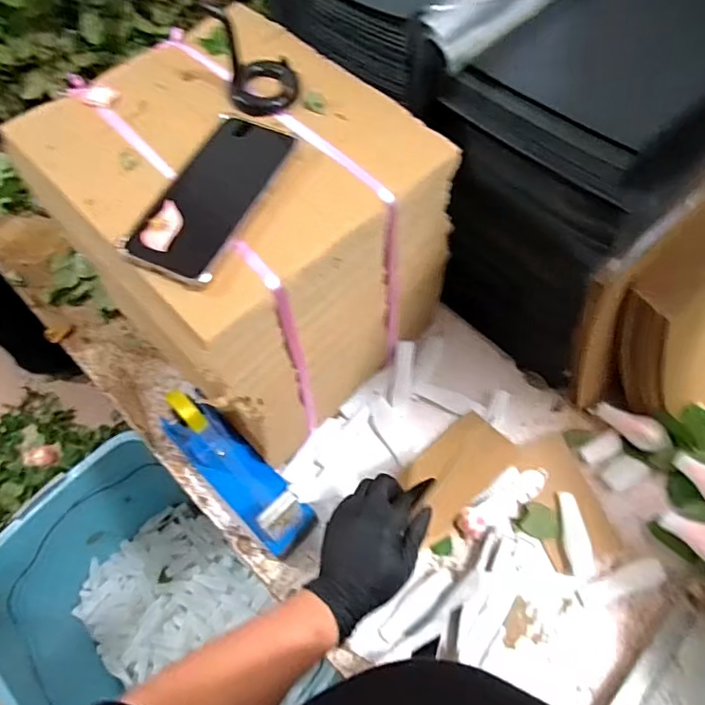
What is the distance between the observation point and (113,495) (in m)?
1.265

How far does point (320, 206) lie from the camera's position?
17.55 inches

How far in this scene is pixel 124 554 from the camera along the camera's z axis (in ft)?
4.437

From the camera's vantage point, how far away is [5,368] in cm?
173.3

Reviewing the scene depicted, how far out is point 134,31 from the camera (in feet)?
3.280

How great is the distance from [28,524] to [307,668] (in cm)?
92.8

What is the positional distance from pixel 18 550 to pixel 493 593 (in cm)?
98.9

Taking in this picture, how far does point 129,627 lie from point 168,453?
817mm

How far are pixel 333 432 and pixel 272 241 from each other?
29.2 centimetres

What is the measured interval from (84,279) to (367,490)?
55.3 centimetres

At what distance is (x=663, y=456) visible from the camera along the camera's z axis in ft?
1.985

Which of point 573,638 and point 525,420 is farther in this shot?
point 525,420

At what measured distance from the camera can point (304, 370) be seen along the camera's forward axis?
1.672 ft

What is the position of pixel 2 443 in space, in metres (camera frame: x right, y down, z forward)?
(-1.053, 0.275, 1.644)

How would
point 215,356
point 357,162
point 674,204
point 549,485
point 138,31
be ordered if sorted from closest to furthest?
1. point 215,356
2. point 357,162
3. point 674,204
4. point 549,485
5. point 138,31

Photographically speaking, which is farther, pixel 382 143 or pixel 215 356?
pixel 382 143

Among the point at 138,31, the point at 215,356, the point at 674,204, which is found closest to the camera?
the point at 215,356

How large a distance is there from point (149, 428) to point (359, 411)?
0.259 m

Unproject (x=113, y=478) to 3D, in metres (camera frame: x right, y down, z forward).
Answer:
(-0.542, 0.284, 1.240)

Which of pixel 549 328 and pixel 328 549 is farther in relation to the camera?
pixel 549 328

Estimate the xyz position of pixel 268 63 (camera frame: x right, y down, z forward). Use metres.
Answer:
(-0.078, -0.269, 0.509)

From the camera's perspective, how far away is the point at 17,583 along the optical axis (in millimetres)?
1129

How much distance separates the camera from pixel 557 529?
0.595 metres
